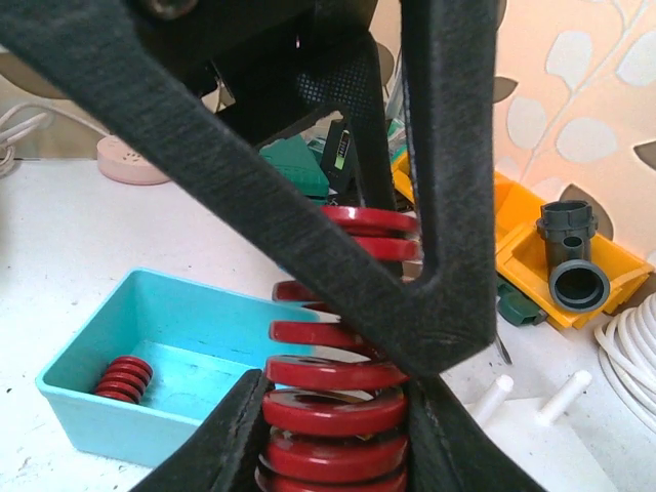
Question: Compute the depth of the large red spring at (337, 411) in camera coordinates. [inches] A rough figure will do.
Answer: It's 3 in away.

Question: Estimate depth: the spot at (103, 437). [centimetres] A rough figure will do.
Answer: I'd say 23 cm.

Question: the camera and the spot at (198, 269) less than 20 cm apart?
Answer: no

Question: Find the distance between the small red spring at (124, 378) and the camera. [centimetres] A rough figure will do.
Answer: Estimated at 26 cm.

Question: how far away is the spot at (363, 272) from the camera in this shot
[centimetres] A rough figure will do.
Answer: About 6 cm from the camera.

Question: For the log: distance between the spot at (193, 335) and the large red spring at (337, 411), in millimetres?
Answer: That's roughly 269 mm.

